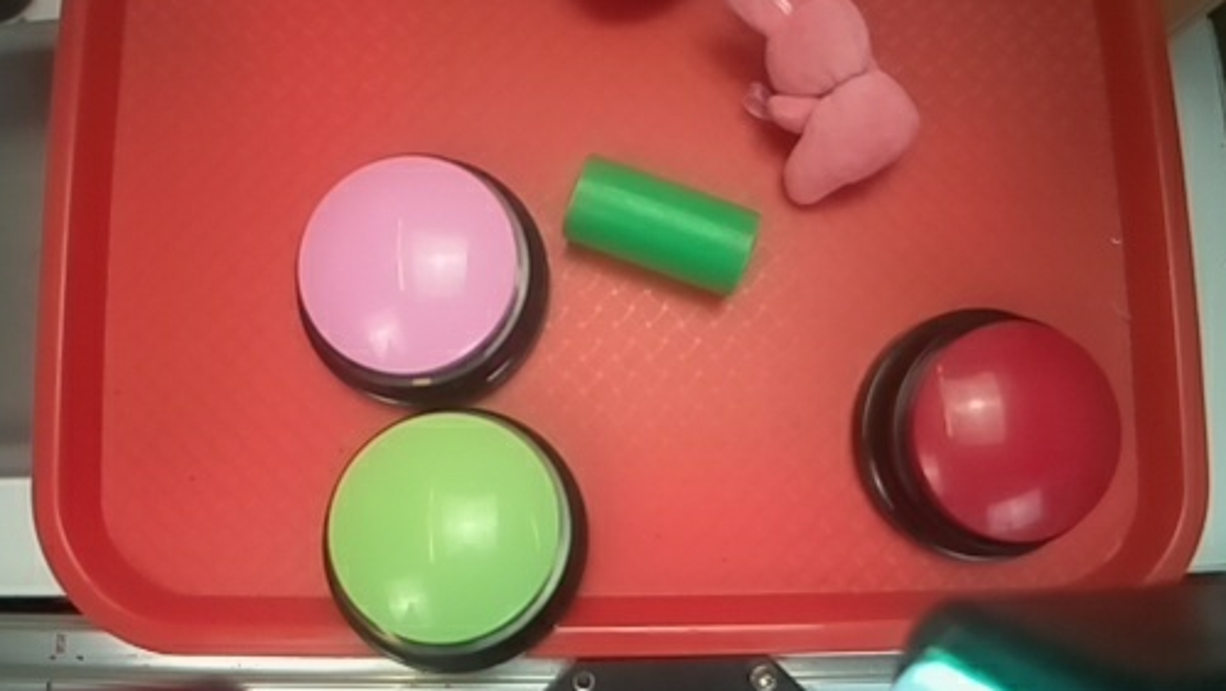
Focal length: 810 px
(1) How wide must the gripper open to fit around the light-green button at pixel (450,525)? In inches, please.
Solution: 3.0 inches or so.
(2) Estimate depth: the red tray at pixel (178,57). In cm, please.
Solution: I'd estimate 28.8 centimetres.
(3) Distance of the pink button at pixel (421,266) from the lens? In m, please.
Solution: It's about 0.252 metres away.
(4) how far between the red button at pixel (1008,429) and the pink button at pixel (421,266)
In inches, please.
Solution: I'd say 7.4 inches.
